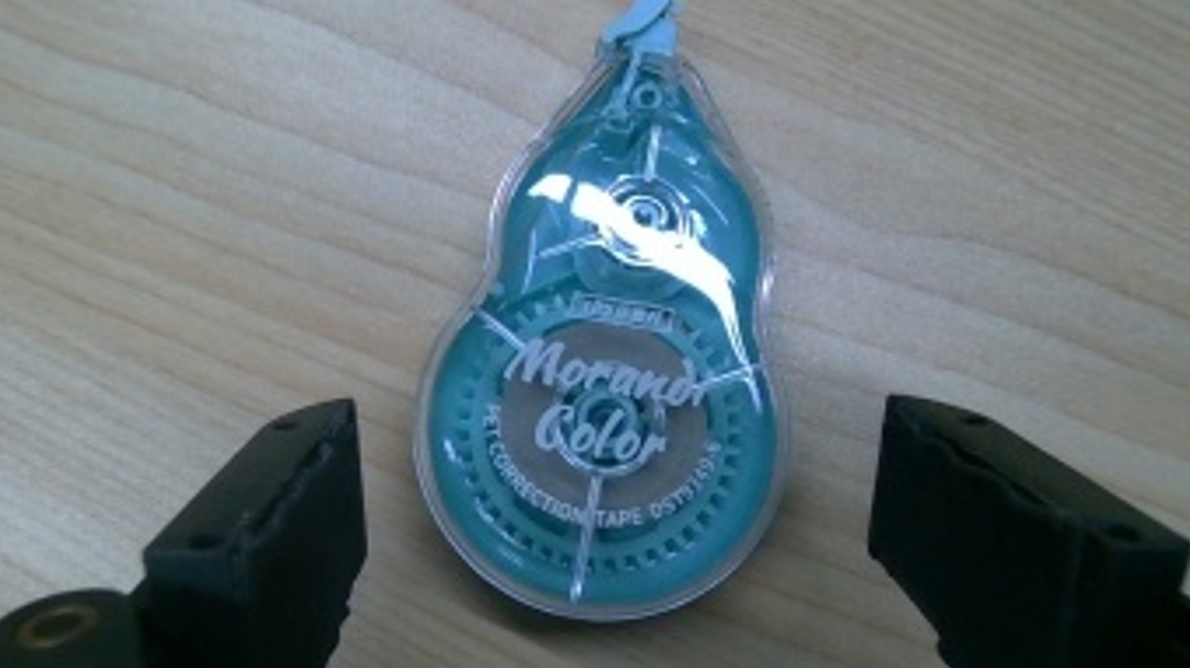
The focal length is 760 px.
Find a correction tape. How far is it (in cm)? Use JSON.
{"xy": [596, 438], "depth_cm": 10.1}
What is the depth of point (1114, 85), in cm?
12.8
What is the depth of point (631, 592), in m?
0.101
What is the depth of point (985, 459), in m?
0.073
